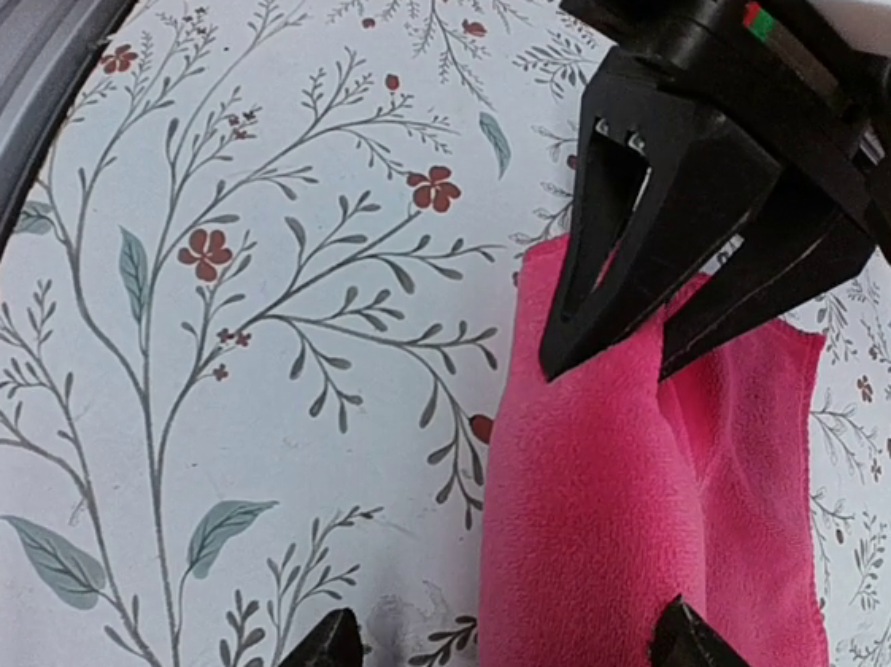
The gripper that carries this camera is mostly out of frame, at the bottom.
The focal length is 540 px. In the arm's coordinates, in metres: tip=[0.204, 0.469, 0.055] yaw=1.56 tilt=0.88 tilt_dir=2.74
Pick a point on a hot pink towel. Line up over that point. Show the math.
Hot pink towel: pixel (642, 491)
Spot straight below the gripper: (435, 610)
Gap right in the image ~ 0.028 m
Gap up in the image ~ 0.027 m
Image right, in the arm's axes = (cos(yaw), sin(yaw)) = (cos(1.56), sin(1.56)) = (0.011, 1.000)
Image up, in the arm's axes = (-sin(yaw), cos(yaw)) = (-1.000, 0.011)
Move = gap right * image right + gap up * image up = 0.028 * (0.011, 1.000) + 0.027 * (-1.000, 0.011) = (-0.027, 0.028) m
Target = tip + move = (0.204, 0.469) + (-0.027, 0.028) = (0.177, 0.497) m
Distance to move = sqrt((-0.027)**2 + 0.028**2) = 0.039 m
Lined up already (within 0.02 m)? 0.039 >= 0.02, so no
